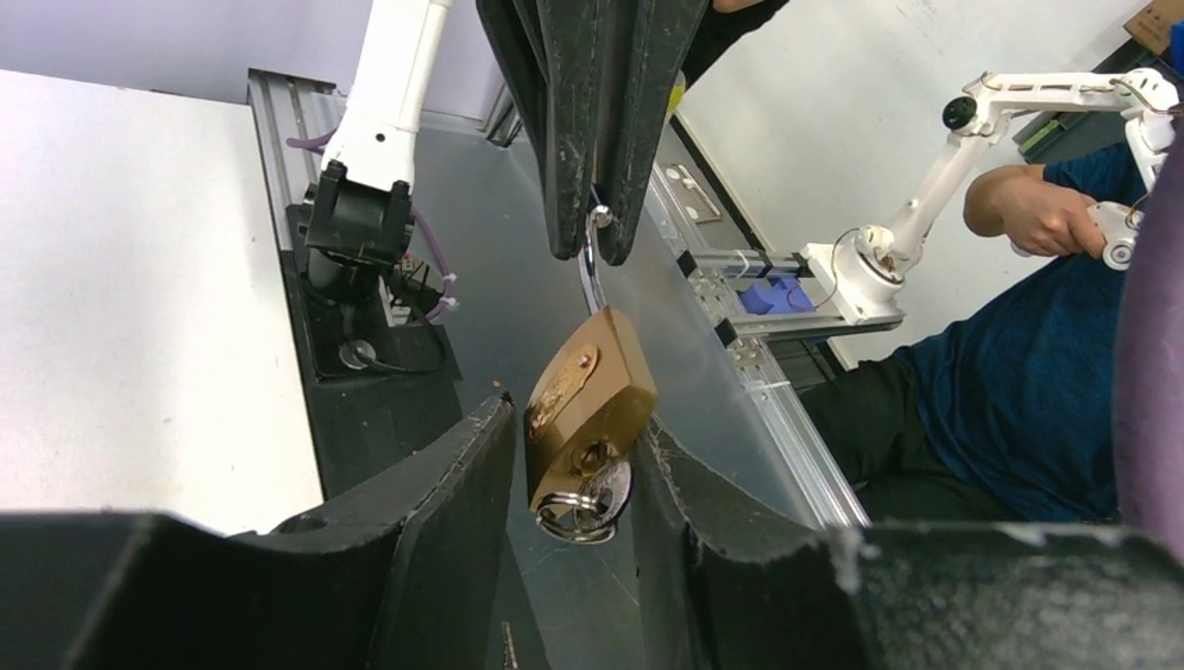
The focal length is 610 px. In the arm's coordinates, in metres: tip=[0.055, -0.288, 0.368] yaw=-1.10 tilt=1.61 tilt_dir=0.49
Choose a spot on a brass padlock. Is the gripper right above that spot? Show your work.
Brass padlock: at (594, 398)
Going straight down, the gripper lands at: (568, 411)
Error right in the picture ≈ -0.006 m (measured in the arm's xy plane; from this camera angle, the point appears right of the landing spot)
Error up in the picture ≈ -0.016 m (measured in the arm's xy plane; from this camera angle, the point appears above the landing spot)
Picture right, in the arm's axes = (cos(yaw), sin(yaw)) = (cos(-1.10), sin(-1.10)) = (0.454, -0.891)
Picture up, in the arm's axes = (-sin(yaw), cos(yaw)) = (0.891, 0.454)
Move = error right × picture right + error up × picture up = -0.006 × (0.454, -0.891) + (-0.016) × (0.891, 0.454) = (-0.017, -0.002) m
New position = tip + move = (0.055, -0.288) + (-0.017, -0.002) = (0.038, -0.290) m
Distance to move = √((-0.017)² + (-0.002)²) = 0.017 m
Lined up (within 0.02 m)? 0.017 < 0.02, so yes
